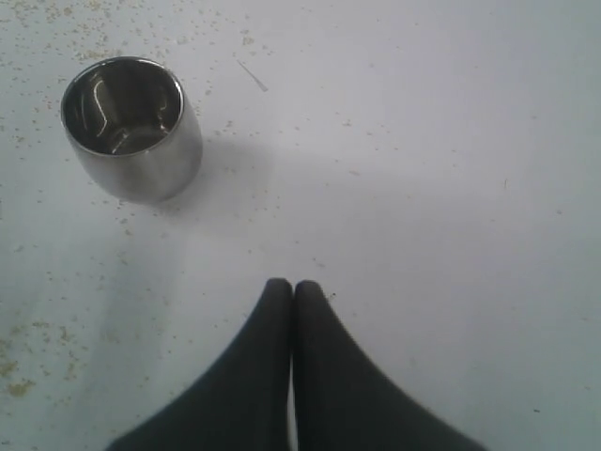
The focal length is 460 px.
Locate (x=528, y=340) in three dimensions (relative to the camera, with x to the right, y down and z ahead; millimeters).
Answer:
(149, 87, 305)

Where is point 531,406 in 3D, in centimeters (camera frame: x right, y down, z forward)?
(14.2, 12.3, 28.8)

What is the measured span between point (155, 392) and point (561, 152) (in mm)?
343

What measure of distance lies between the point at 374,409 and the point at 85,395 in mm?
267

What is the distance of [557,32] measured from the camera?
425 mm

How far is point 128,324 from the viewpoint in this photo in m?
0.30

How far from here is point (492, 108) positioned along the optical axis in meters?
0.39

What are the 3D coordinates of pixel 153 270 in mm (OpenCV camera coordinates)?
(-99, 43, 313)

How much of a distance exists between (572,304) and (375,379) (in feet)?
0.98

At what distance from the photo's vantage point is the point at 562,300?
0.32 m

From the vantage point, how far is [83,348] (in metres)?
0.29

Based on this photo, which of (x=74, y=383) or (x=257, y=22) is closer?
(x=74, y=383)

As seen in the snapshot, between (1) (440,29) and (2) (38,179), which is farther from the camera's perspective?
(1) (440,29)

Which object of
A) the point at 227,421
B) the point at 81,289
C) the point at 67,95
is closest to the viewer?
the point at 227,421

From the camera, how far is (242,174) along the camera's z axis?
1.142 ft

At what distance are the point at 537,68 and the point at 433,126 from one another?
0.12 meters

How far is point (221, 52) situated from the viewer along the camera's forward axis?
39.8 centimetres

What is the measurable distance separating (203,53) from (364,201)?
19.0cm

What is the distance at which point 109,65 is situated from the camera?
0.29 meters

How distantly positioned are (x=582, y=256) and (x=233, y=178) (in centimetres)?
25.7

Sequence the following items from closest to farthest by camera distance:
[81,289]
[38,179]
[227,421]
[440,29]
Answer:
[227,421], [81,289], [38,179], [440,29]

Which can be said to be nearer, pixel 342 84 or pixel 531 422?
pixel 531 422

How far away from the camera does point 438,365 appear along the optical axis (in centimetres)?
29.6
